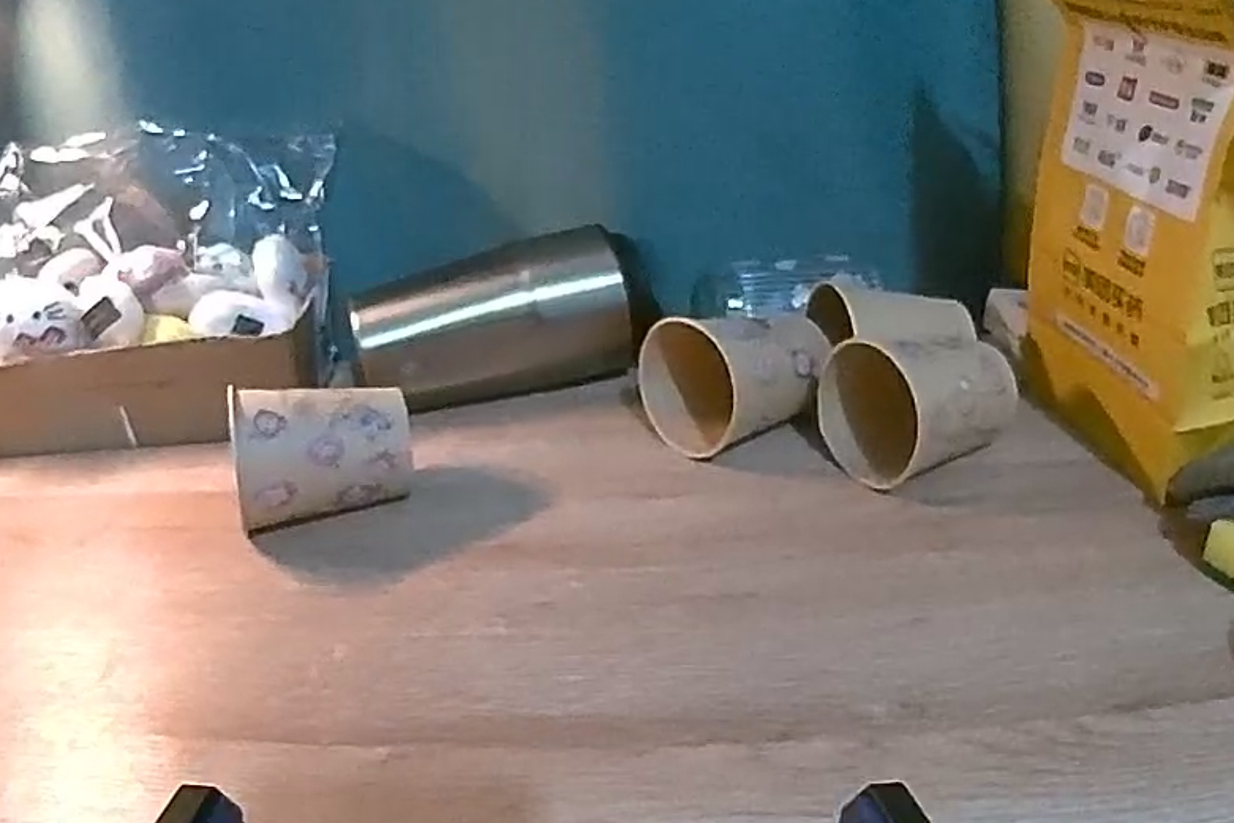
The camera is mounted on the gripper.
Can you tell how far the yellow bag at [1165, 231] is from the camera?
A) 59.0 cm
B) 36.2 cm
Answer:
B
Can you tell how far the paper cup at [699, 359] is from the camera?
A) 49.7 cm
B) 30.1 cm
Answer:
A
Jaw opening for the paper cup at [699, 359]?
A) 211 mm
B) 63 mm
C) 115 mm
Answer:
B
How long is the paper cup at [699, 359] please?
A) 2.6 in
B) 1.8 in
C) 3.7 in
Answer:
C
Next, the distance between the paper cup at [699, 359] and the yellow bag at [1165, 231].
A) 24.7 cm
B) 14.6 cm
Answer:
A
